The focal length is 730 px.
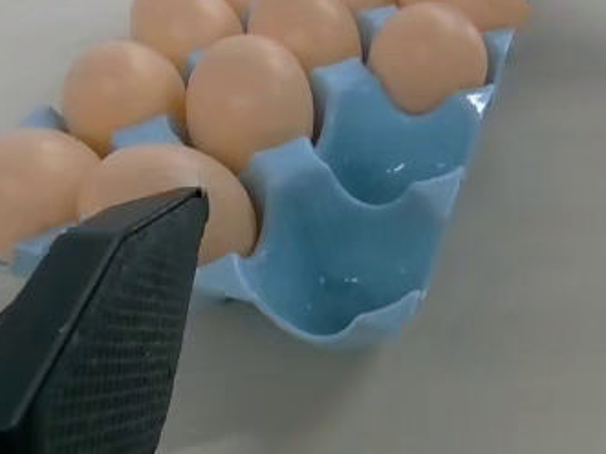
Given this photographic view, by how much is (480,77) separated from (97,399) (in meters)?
0.16

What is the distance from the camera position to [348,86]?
7.74 inches

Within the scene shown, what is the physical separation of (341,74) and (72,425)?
0.489 feet

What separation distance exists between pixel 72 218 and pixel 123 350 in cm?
10.3

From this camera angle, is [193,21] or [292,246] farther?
[193,21]

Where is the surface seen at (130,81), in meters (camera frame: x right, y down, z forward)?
(-0.045, -0.039, 0.196)

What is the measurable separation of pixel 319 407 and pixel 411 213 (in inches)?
1.84

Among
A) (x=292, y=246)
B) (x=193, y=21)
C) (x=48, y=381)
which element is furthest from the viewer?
(x=193, y=21)

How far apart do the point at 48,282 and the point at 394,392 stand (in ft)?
0.33

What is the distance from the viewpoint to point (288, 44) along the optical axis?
0.685ft

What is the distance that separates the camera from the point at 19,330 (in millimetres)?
69

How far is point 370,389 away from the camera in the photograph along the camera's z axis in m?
0.16

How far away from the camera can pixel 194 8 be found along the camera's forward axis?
0.23 meters

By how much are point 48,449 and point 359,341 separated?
0.281ft

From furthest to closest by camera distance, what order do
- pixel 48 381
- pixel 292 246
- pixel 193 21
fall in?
pixel 193 21 → pixel 292 246 → pixel 48 381

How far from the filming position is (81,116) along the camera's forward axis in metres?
0.20

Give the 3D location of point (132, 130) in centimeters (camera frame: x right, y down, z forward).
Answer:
(-4.4, -2.5, 19.4)

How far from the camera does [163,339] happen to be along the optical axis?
9.0cm

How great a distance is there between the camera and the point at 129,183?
161 mm

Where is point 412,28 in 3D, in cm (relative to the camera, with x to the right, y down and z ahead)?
(3.1, -5.7, 20.2)

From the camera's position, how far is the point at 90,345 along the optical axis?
0.07 m

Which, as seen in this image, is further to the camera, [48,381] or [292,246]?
[292,246]
